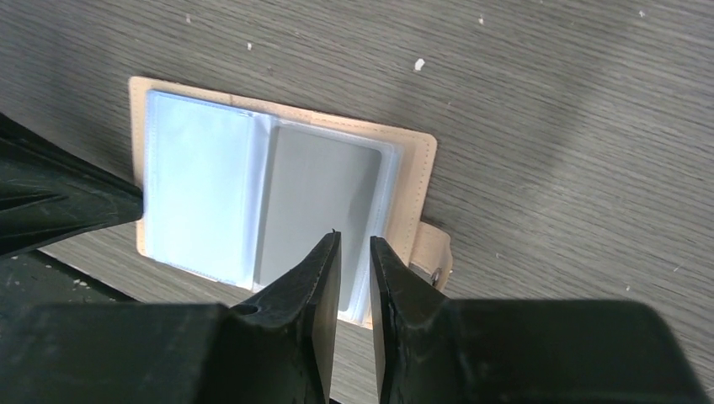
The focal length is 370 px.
### Say the depth of the spot at [155, 231].
Options: 0.204 m | 1.886 m | 0.429 m | 0.899 m
0.204 m

### How much distance lies between the spot at [303, 71] and the spot at [64, 261], point to point?
Options: 0.143 m | 0.211 m
0.211 m

### the depth at the spot at [300, 112]?
Options: 0.295 m | 0.171 m
0.171 m

### Camera distance of the spot at [64, 261]?
Options: 0.364 m | 0.241 m | 0.105 m | 0.159 m
0.241 m

### The spot at [405, 184]: less than 0.2 m from camera?
Options: No | Yes
Yes

### How far from the camera would you say the spot at [601, 39] is?
Options: 0.195 m | 0.069 m | 0.138 m | 0.098 m
0.138 m

